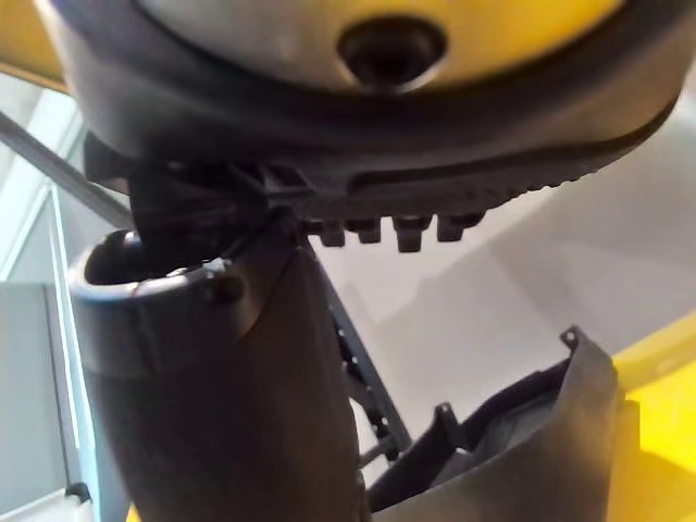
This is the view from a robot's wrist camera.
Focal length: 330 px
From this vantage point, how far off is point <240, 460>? 6 cm
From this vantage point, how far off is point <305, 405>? 7 cm
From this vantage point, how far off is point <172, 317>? 5 cm
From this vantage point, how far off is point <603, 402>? 19 cm
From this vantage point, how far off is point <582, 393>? 19 cm
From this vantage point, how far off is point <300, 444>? 7 cm
